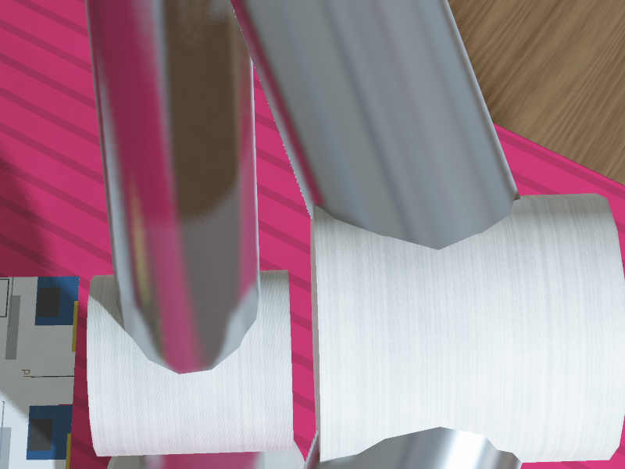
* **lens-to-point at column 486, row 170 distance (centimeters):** 60
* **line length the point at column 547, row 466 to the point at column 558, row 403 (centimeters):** 52
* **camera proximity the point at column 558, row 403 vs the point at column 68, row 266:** point at column 558, row 403
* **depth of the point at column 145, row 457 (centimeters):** 97
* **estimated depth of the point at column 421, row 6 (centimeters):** 60
